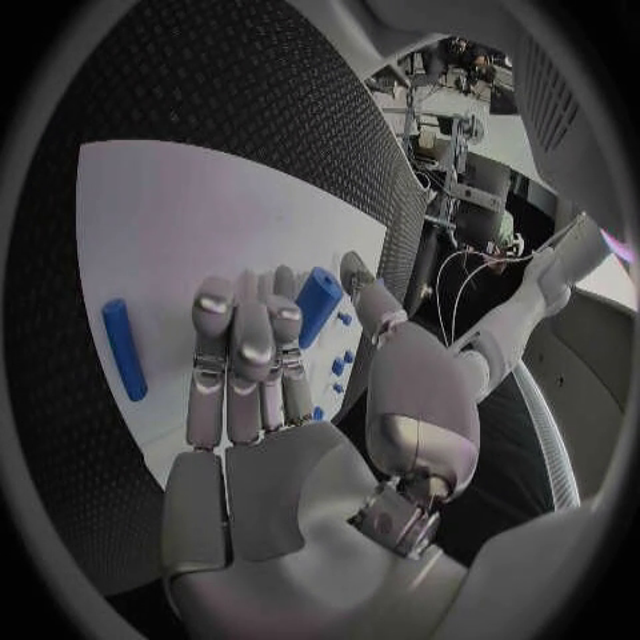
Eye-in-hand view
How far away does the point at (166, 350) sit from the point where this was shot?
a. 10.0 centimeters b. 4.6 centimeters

a

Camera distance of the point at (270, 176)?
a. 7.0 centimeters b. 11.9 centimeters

b

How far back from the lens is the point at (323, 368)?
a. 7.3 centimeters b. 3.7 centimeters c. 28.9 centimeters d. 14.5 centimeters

c

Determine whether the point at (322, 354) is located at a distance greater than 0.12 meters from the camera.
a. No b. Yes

b

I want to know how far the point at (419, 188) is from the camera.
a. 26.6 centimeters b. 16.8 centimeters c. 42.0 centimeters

c

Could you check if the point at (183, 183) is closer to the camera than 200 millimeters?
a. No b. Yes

b

